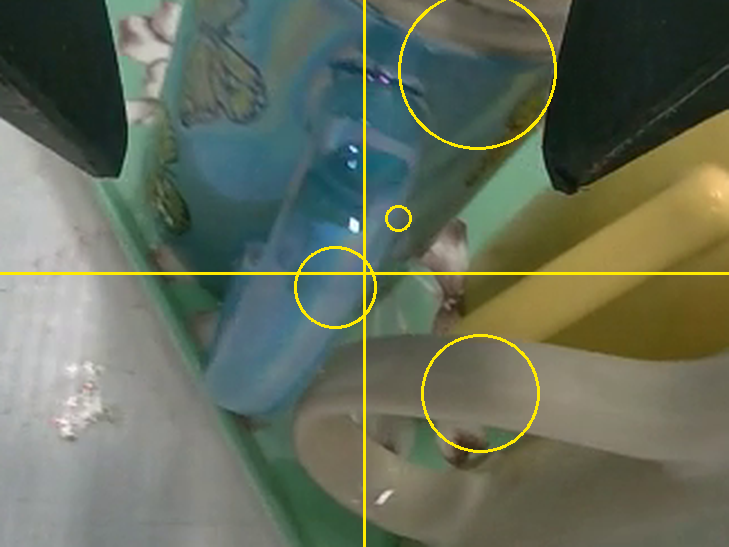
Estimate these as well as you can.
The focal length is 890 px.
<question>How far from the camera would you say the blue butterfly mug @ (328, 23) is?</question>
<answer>Along the camera's viewing axis, the blue butterfly mug @ (328, 23) is 15.1cm out.</answer>
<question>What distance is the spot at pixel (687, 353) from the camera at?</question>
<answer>The spot at pixel (687, 353) lies at roughly 20.1cm from the camera.</answer>
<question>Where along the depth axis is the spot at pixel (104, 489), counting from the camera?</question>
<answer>The spot at pixel (104, 489) sits 20.1cm from the camera.</answer>
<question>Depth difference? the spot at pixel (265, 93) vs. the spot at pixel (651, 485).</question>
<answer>Relative to the camera, the spot at pixel (265, 93) is deeper than the spot at pixel (651, 485) by 3.4cm.</answer>
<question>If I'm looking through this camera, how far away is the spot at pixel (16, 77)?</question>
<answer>From where the picture was taken, the spot at pixel (16, 77) is about 9.5cm away.</answer>
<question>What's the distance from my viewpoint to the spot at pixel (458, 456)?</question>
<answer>From the viewpoint of this photo, the spot at pixel (458, 456) is 23.6cm away.</answer>
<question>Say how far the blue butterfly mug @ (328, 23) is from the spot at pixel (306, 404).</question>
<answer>The direct distance between the blue butterfly mug @ (328, 23) and the spot at pixel (306, 404) works out to 7.4cm.</answer>
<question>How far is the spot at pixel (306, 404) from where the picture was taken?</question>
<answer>From the viewpoint of this photo, the spot at pixel (306, 404) is 17.8cm away.</answer>
